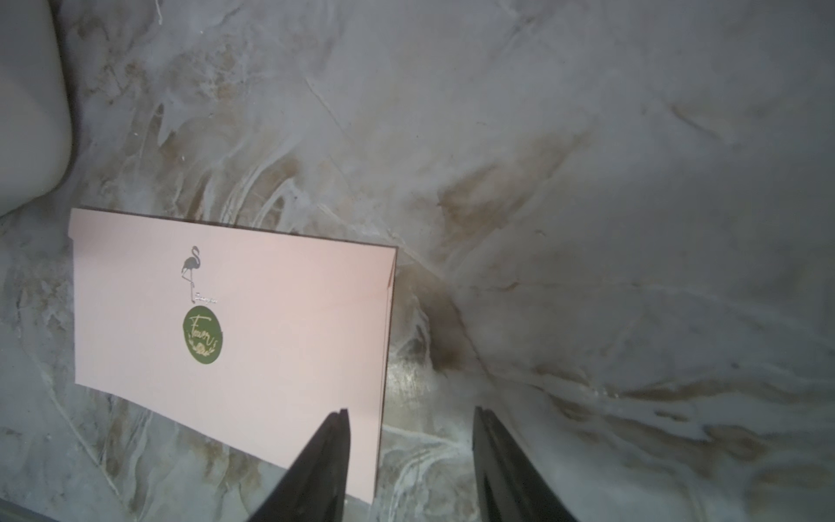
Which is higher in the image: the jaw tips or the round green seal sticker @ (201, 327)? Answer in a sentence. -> In the image, the round green seal sticker @ (201, 327) appears higher than the jaw tips.
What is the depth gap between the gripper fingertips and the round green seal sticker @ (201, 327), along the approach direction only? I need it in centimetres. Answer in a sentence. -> Looking down the gripper's axis, the fingertips are behind the round green seal sticker @ (201, 327) by 6.4 centimetres.
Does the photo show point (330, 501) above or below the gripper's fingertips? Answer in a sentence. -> In the photo, point (330, 501) is below the gripper's fingertips.
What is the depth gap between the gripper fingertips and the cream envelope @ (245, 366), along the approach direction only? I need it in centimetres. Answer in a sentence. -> Looking down the gripper's axis, the fingertips are behind the cream envelope @ (245, 366) by 4.9 centimetres.
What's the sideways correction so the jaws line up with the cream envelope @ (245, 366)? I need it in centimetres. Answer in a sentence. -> Compared with the fingertips, the cream envelope @ (245, 366) sits off to the side by 8.8 centimetres left.
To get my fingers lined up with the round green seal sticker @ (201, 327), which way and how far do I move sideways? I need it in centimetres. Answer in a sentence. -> Lining my fingers up with the round green seal sticker @ (201, 327) takes a sideways move of 11.6 centimetres left.
